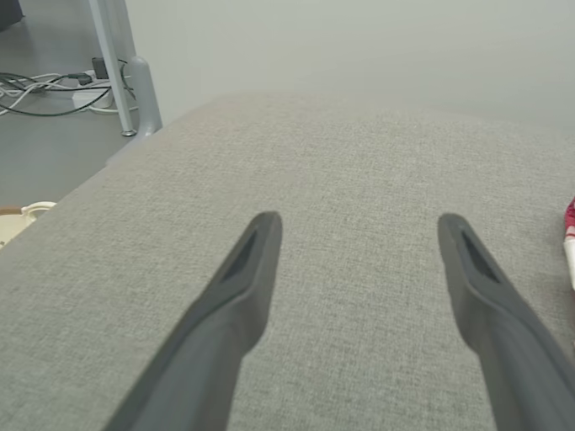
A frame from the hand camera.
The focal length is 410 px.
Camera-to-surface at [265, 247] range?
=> 9.4 cm.
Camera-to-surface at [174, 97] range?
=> 96.6 cm.
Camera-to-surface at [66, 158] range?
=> 119.9 cm.
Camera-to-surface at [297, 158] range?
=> 34.2 cm.
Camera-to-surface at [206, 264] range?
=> 25.4 cm.
